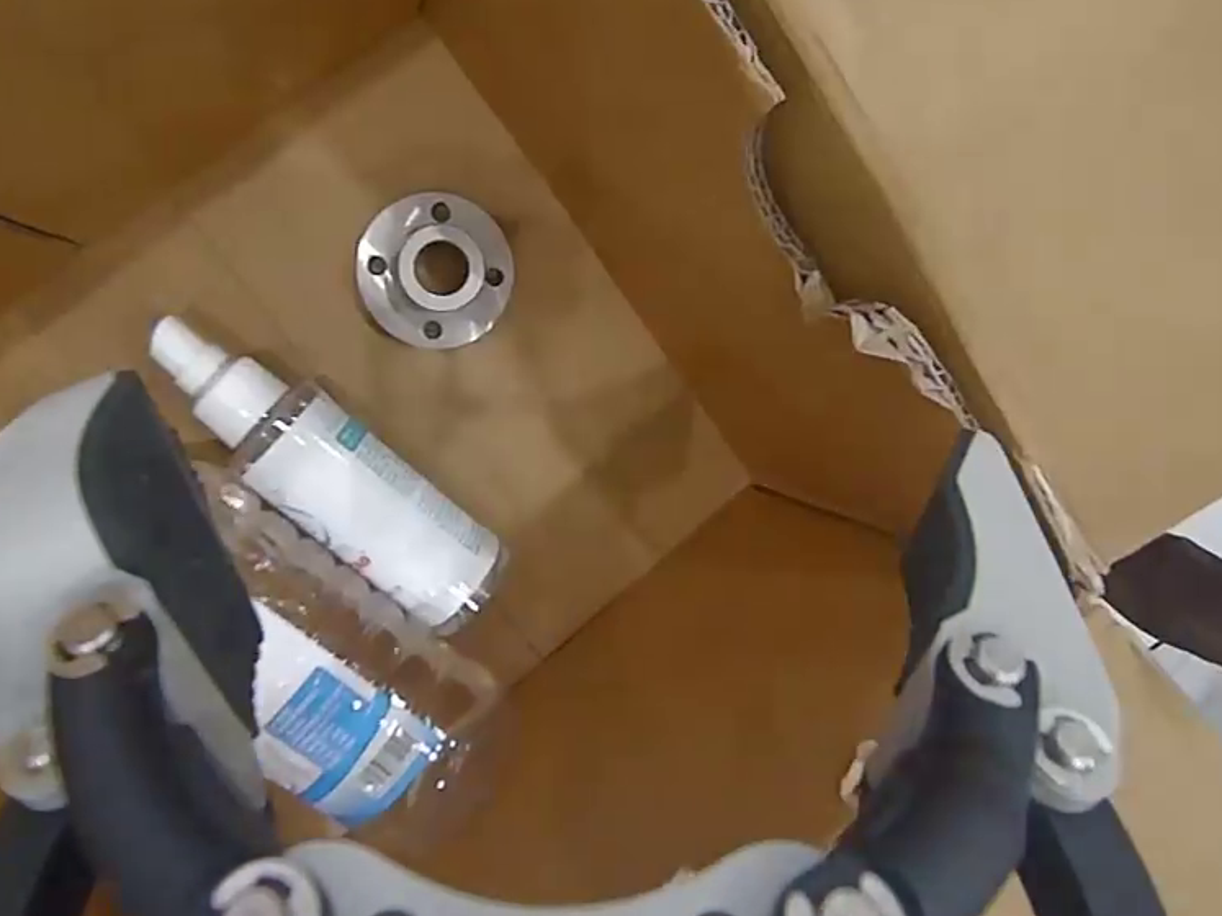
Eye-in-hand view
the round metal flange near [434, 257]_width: 5.7 centimetres
